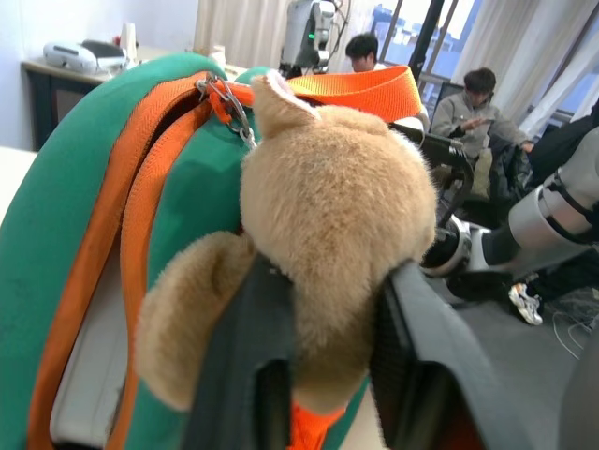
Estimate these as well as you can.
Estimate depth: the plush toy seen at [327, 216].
0.072 m

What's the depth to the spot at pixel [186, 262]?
0.089 m

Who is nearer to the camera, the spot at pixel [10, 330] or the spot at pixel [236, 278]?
the spot at pixel [236, 278]

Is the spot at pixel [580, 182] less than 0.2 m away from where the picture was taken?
nope

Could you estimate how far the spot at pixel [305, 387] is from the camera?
0.075 m

